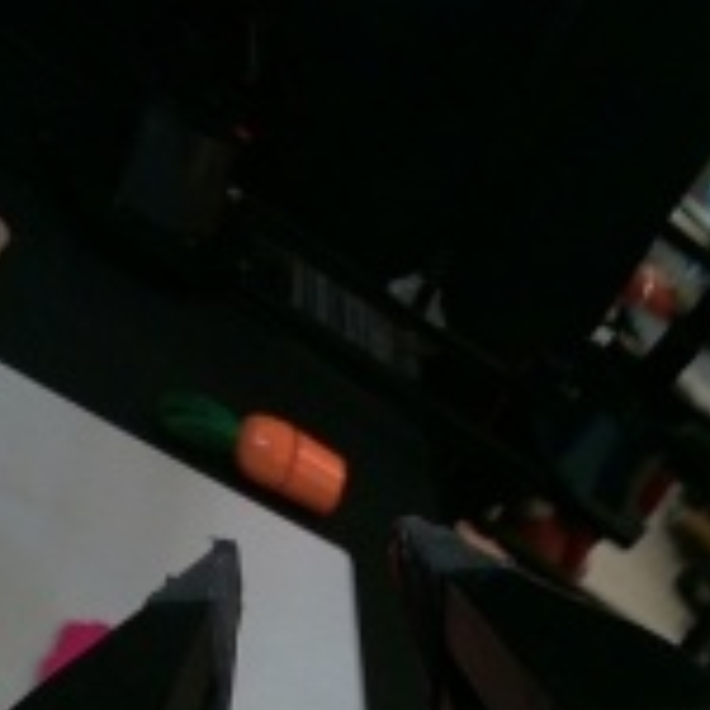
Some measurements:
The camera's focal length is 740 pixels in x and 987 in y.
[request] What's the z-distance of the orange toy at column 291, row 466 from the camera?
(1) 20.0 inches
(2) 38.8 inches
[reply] (1) 20.0 inches
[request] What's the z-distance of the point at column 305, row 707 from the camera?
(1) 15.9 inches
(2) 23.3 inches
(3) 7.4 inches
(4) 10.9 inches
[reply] (1) 15.9 inches
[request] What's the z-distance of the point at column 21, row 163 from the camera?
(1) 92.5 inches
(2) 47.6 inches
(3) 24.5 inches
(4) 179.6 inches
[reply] (3) 24.5 inches
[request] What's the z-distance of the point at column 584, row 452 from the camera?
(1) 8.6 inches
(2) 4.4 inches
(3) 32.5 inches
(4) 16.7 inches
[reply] (3) 32.5 inches
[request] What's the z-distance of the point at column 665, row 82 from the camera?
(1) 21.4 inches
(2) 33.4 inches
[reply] (2) 33.4 inches
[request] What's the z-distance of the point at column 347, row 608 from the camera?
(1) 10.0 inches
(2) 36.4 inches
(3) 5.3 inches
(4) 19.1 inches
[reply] (4) 19.1 inches
